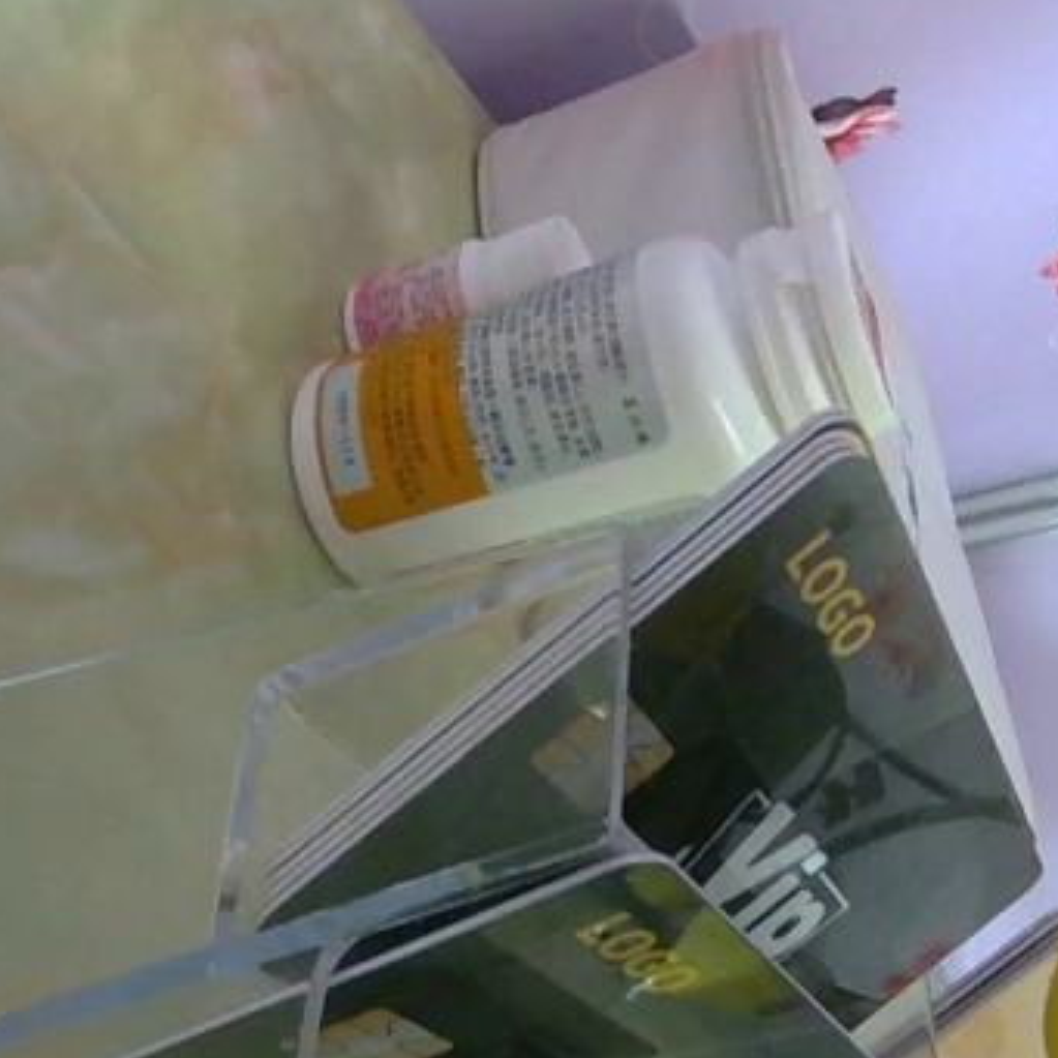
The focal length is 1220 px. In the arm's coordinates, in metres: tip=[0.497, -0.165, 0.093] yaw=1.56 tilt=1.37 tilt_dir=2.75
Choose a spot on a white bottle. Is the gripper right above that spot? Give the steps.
White bottle: at (522, 411)
Spot straight below the gripper: (442, 895)
Error right in the image ≈ 0.065 m
Error up in the image ≈ 0.110 m
Image right, in the arm's axes = (cos(yaw), sin(yaw)) = (cos(1.56), sin(1.56)) = (0.011, 1.000)
Image up, in the arm's axes = (-sin(yaw), cos(yaw)) = (-1.000, 0.011)
Move = error right × image right + error up × image up = 0.065 × (0.011, 1.000) + 0.110 × (-1.000, 0.011) = (-0.109, 0.066) m
Goal = tip + move = (0.497, -0.165) + (-0.109, 0.066) = (0.388, -0.099) m
Distance to move = √((-0.109)² + 0.066²) = 0.127 m
Lined up (within 0.02 m)? 0.127 ≥ 0.02, so no
